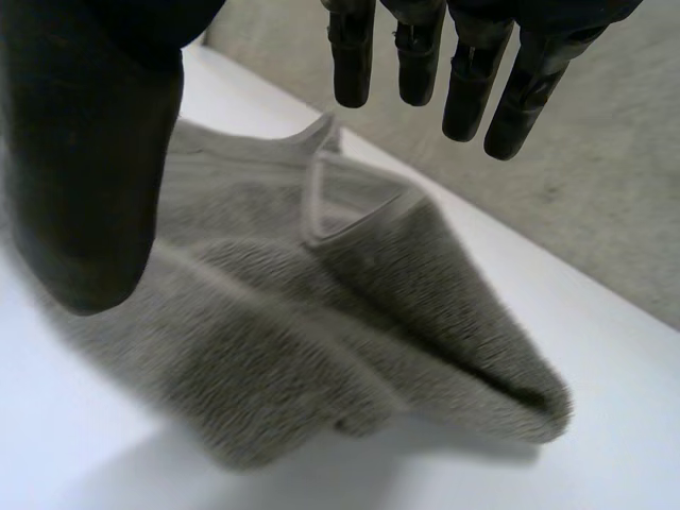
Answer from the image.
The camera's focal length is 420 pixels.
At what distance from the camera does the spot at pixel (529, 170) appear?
60.6 cm
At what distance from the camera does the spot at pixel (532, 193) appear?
60.9 cm
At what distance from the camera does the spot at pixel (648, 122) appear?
51.6 cm
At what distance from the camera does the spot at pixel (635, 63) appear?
51.2 cm
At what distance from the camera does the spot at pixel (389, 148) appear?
72.8 cm
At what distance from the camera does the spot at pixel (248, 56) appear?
87.2 cm
